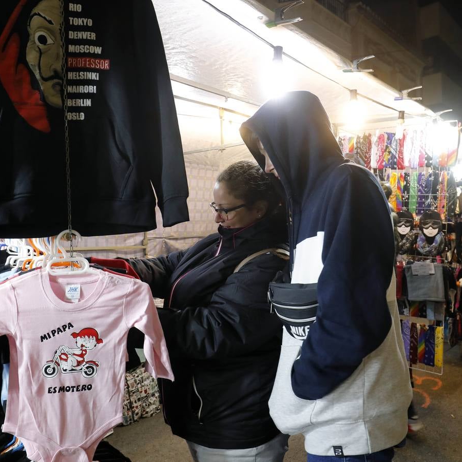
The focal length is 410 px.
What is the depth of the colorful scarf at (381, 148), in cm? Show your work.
Edges: (382, 133), (380, 169)
Physical size ≈ 33.2 cm
Size in the image = √((382 − 380)² + (169 − 133)²) = 36 px
Depth = focal length × physical size ÷ size in the image = 410 × 33.2 ÷ 36 = 378.1 cm
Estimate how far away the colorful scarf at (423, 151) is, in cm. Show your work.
Edges: (424, 130), (422, 167)
Physical size ≈ 32.7 cm
Size in the image = √((424 − 422)² + (167 − 130)²) = 37 px
Depth = focal length × physical size ÷ size in the image = 410 × 32.7 ÷ 37 = 362.4 cm
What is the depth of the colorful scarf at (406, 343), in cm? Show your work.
Edges: (405, 320), (408, 361)
Physical size ≈ 34.9 cm
Size in the image = √((408 − 405)² + (361 − 320)²) = 41 px
Depth = focal length × physical size ÷ size in the image = 410 × 34.9 ÷ 41 = 349.0 cm
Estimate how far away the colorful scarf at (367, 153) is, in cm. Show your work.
Edges: (367, 133), (368, 168)
Physical size ≈ 32.3 cm
Size in the image = √((368 − 367)² + (168 − 133)²) = 35 px
Depth = focal length × physical size ÷ size in the image = 410 × 32.3 ÷ 35 = 378.4 cm
